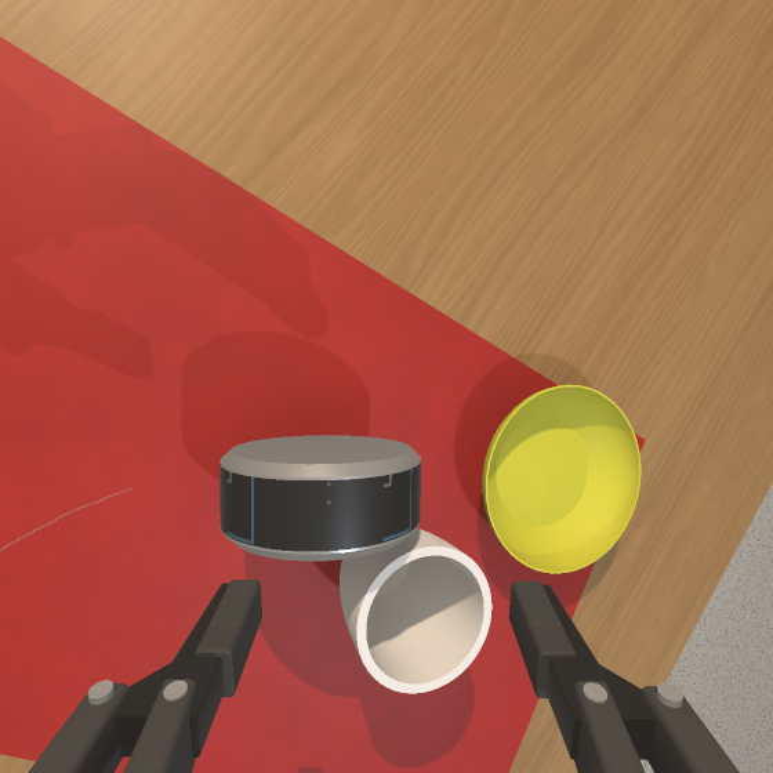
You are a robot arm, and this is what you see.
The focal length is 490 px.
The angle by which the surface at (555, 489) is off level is 0°.
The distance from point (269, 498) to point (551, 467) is 18.8 centimetres.
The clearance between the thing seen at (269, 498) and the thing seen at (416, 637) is 0.6 centimetres.
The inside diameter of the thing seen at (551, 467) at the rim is 10.4 centimetres.
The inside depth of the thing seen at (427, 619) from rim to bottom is 6.3 centimetres.
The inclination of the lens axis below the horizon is 70°.
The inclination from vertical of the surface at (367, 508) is 80°.
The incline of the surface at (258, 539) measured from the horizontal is 45°.
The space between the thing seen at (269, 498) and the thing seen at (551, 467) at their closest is 4.8 centimetres.
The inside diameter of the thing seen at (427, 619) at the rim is 5.4 centimetres.
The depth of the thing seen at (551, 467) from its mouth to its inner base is 2.1 centimetres.
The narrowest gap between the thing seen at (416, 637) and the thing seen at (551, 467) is 3.0 centimetres.
